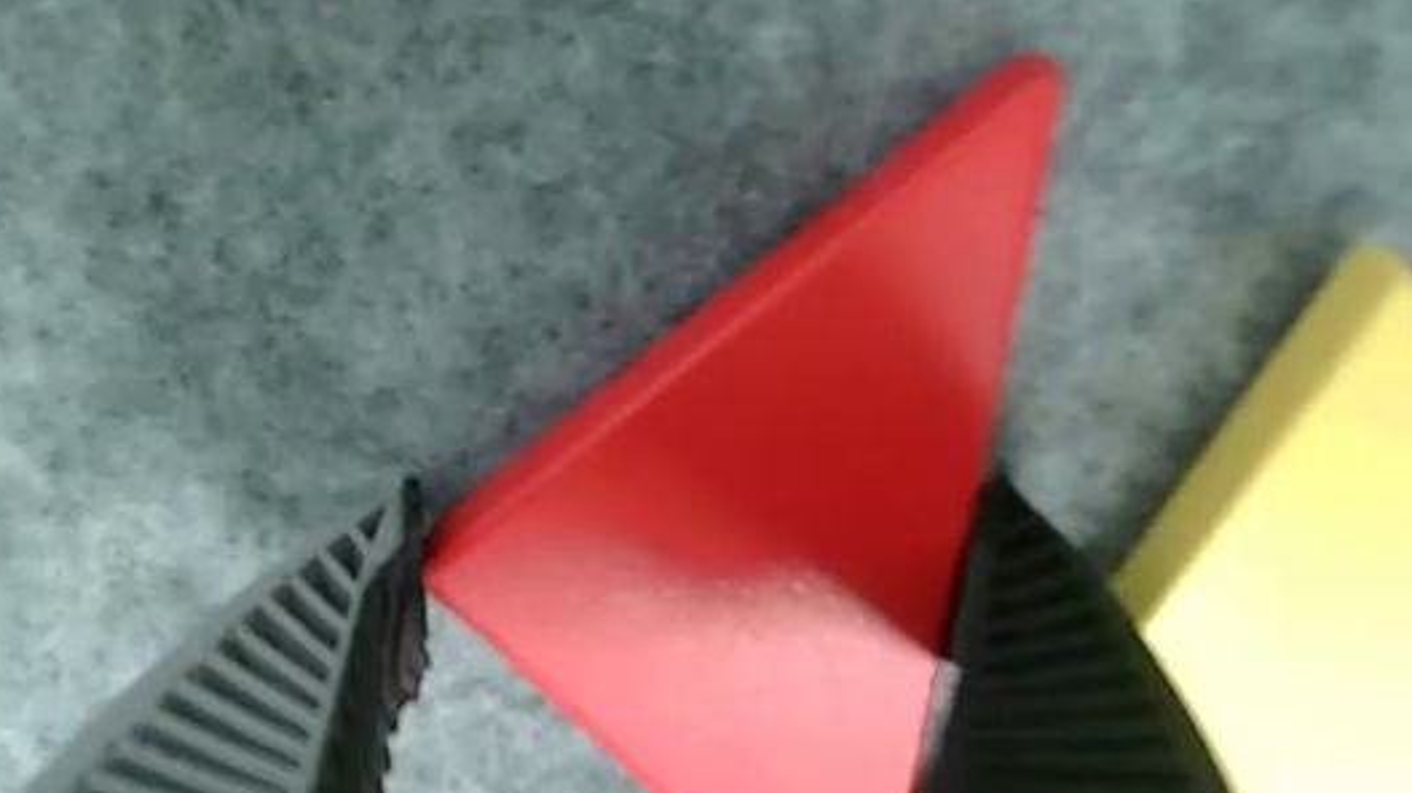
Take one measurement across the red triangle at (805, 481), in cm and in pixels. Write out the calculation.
Physical span ≈ 4.4 cm
Edges: (553, 427), (969, 517)
Apparent span = √((969 - 553)² + (517 - 427)²) = 426 px
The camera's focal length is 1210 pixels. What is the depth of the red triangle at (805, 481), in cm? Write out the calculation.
Depth = focal length · physical span / apparent span = 1210 · 4.4 / 426 = 12.5 cm
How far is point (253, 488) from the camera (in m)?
0.141
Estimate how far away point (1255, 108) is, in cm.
12.1
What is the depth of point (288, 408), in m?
0.137
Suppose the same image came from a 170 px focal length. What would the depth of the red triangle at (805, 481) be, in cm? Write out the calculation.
Depth = focal length · physical span / apparent span = 170 · 4.4 / 426 = 1.8 cm
